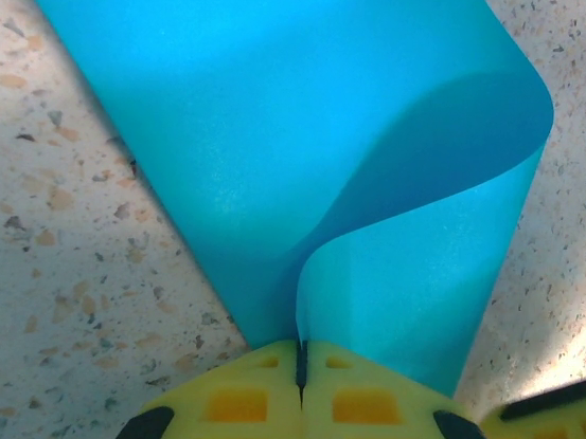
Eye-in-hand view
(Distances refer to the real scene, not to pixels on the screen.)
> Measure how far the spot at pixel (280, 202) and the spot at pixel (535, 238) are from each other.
0.094 m
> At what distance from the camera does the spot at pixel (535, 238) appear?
0.133 m
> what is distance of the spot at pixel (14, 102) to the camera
0.065 m
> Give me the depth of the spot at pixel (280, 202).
0.087 m
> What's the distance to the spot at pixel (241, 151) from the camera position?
0.082 m
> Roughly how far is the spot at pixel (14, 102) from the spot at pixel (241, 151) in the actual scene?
0.038 m
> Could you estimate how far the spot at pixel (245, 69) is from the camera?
0.080 m
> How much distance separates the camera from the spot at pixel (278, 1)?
0.081 m
